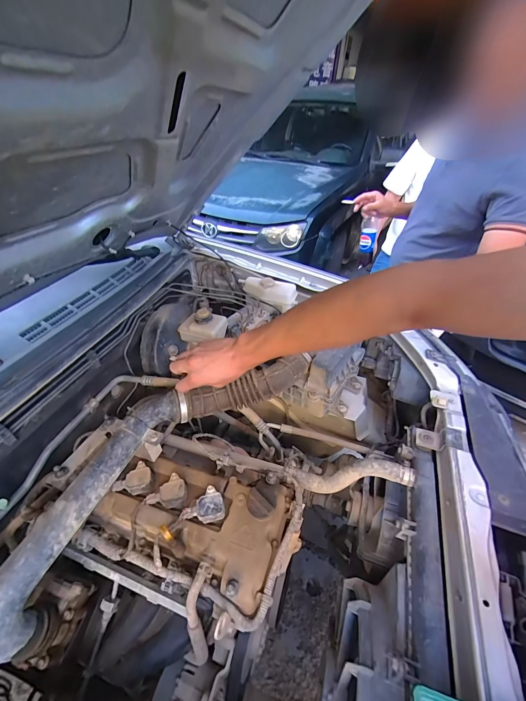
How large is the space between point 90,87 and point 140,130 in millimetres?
121

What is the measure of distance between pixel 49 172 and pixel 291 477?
668 mm

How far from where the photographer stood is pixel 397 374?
2.719ft

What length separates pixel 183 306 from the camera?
904mm

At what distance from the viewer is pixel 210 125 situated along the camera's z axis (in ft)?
1.963

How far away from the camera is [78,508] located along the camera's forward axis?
18.98 inches

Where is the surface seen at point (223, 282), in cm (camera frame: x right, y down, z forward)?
(-14.0, -24.4, 105.3)

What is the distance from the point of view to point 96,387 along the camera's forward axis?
752 mm

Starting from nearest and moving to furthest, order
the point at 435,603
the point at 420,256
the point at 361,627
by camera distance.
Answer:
the point at 435,603, the point at 361,627, the point at 420,256

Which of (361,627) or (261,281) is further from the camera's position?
(261,281)

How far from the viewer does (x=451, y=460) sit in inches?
22.25

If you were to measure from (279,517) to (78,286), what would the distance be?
70.5 centimetres

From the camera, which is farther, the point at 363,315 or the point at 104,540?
the point at 104,540

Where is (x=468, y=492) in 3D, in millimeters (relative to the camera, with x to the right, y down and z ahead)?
(356, 245, 509)

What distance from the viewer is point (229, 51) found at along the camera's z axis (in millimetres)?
416

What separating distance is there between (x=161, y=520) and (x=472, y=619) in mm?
496

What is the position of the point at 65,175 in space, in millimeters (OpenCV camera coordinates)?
(-283, -251, 422)

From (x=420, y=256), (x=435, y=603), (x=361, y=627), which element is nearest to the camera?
(x=435, y=603)

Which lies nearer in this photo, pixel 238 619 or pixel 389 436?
pixel 238 619

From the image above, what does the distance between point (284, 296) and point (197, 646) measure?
803mm

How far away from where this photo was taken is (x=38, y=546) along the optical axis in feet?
1.428

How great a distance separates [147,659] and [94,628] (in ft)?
0.368

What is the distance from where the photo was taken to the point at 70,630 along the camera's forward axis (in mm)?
503
